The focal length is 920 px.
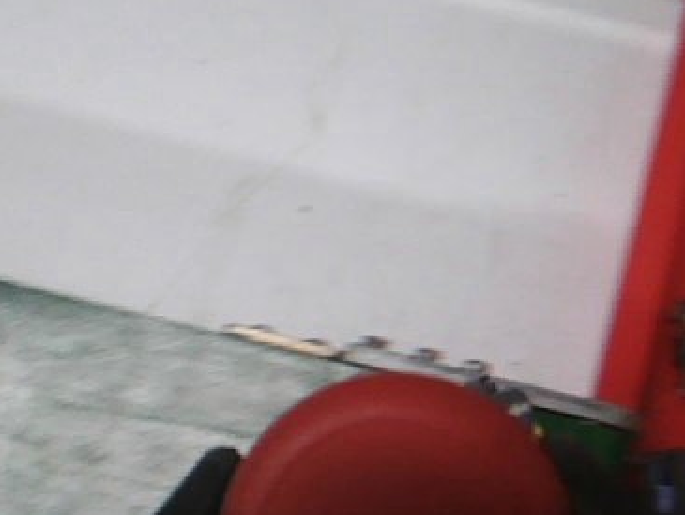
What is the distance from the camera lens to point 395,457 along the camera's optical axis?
92 millimetres

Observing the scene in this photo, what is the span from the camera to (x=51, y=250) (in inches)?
12.63

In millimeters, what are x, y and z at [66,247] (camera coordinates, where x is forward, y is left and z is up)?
(321, 94, 3)

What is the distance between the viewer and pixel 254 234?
0.32 m

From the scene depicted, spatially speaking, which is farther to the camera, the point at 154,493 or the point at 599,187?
the point at 599,187

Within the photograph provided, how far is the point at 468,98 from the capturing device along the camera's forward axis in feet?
1.10

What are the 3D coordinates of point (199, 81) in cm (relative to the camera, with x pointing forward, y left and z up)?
(34.1, 5.2, 6.4)

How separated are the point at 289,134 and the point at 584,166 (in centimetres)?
10.6

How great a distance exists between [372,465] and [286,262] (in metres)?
0.23

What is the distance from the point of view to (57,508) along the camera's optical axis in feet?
0.76

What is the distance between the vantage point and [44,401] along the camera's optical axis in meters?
0.24

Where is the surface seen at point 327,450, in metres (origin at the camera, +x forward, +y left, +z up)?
(0.092, 0.001, -0.019)

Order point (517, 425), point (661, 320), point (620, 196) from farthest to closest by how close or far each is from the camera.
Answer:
point (620, 196), point (661, 320), point (517, 425)

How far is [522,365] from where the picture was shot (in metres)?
0.30

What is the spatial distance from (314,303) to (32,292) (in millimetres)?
98

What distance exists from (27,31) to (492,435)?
1.001 feet

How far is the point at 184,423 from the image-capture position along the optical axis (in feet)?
0.77

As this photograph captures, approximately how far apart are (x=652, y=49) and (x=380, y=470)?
28.9cm

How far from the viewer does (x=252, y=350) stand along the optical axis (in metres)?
0.24

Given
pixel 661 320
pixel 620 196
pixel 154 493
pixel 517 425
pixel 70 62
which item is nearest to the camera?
pixel 517 425

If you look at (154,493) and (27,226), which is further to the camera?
(27,226)

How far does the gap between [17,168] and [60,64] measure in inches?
1.68
